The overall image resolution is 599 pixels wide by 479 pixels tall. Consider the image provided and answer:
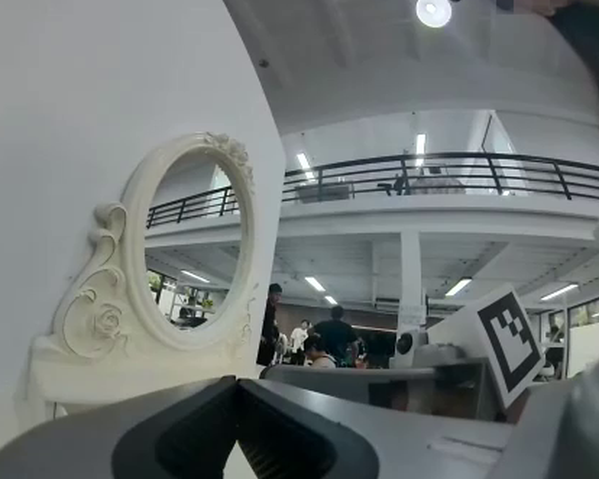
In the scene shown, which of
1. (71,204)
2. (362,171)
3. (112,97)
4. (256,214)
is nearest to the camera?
(71,204)

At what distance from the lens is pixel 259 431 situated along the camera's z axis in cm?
7.2

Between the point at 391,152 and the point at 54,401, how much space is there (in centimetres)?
653.1

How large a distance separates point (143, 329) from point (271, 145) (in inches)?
45.13

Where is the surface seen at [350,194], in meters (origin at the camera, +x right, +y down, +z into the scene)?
(0.881, -0.765, 3.868)

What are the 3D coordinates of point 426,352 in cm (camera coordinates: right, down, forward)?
(9.5, 7.5, 14.2)

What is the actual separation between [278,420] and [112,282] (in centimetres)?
43.2

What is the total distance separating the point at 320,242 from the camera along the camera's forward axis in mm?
3759

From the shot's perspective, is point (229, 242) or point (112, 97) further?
point (229, 242)

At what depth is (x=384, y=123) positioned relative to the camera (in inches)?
211.17

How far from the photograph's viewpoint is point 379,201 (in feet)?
11.118

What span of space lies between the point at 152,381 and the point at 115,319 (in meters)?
0.203

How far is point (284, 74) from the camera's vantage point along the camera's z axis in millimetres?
4372

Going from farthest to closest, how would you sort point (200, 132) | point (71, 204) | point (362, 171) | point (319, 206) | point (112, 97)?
point (362, 171)
point (319, 206)
point (200, 132)
point (112, 97)
point (71, 204)

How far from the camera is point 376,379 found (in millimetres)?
107

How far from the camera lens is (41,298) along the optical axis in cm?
19.9

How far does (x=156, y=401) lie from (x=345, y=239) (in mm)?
3586

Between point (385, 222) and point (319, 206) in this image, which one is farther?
point (319, 206)

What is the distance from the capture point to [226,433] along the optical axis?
74 millimetres

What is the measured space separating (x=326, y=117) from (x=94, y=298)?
595.7cm

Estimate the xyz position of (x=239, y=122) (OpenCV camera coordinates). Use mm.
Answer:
(-238, -527, 907)

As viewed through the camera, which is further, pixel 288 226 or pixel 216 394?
pixel 288 226

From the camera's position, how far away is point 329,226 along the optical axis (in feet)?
11.341
